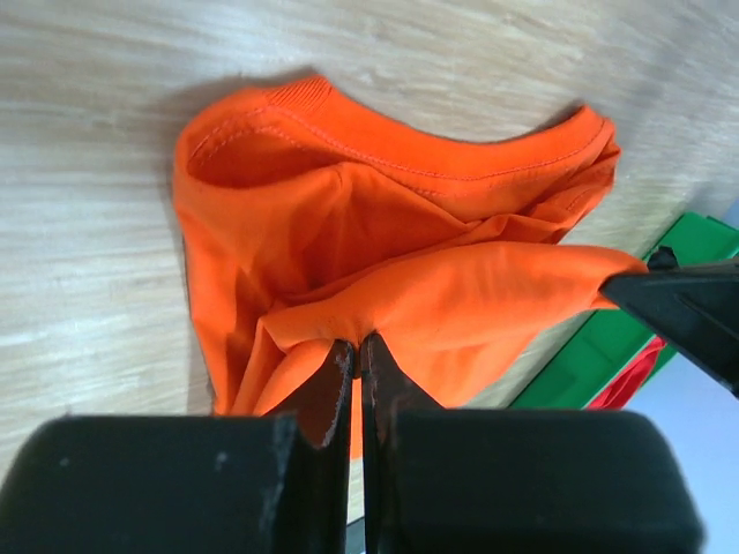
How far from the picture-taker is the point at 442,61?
0.597ft

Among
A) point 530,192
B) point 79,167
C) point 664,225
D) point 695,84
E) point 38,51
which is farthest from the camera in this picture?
point 664,225

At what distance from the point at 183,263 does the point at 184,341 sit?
0.042 meters

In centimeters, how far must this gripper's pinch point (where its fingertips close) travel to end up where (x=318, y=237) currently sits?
5.5

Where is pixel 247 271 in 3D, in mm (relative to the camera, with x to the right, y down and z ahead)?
(-47, -3, 175)

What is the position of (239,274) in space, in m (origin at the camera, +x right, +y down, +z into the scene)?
(-0.051, -0.002, 0.176)

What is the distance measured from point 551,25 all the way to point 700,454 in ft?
2.385

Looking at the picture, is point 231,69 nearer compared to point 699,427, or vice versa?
point 231,69

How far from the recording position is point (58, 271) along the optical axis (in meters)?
0.148

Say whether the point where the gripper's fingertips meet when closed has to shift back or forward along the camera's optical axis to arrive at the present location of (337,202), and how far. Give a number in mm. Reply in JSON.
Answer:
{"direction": "forward", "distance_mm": 32}

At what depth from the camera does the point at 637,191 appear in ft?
1.214

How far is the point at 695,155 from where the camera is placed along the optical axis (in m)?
0.390

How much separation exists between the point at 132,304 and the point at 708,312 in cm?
27.9

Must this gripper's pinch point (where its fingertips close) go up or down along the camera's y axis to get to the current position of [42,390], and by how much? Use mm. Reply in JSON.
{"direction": "down", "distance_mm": 25}

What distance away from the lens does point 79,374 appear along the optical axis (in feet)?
0.581

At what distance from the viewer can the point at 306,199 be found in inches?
6.70

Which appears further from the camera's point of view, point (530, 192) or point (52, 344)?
point (530, 192)

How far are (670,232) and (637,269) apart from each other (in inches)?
10.87

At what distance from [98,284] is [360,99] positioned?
0.382 feet

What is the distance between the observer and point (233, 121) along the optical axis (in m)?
0.143

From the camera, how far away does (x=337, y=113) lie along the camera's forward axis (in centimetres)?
16.4

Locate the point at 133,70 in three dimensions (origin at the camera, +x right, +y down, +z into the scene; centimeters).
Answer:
(-6.6, -5.8, 12.5)

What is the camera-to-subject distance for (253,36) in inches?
5.38

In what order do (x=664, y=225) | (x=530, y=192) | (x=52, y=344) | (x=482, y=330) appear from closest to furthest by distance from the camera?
(x=52, y=344) → (x=482, y=330) → (x=530, y=192) → (x=664, y=225)

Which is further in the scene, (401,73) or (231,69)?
(401,73)

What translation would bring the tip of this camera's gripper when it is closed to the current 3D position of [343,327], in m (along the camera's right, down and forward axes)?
(-0.006, -0.002, 0.005)

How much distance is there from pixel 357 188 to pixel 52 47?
0.106 metres
